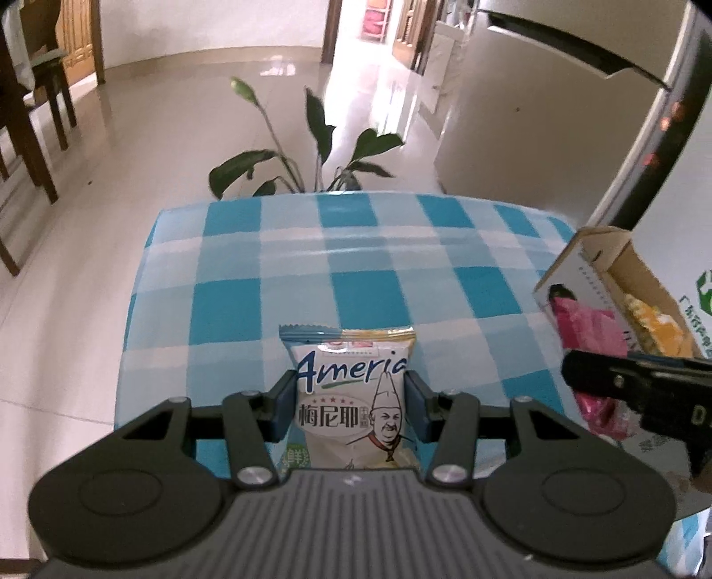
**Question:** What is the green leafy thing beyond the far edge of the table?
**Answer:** A plant

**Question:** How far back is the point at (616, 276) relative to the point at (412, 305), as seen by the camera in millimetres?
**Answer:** 85 millimetres

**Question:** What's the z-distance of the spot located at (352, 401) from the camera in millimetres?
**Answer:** 139 millimetres

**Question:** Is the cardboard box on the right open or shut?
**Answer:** The box is open at the top.

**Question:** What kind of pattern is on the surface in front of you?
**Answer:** Blue and white checks

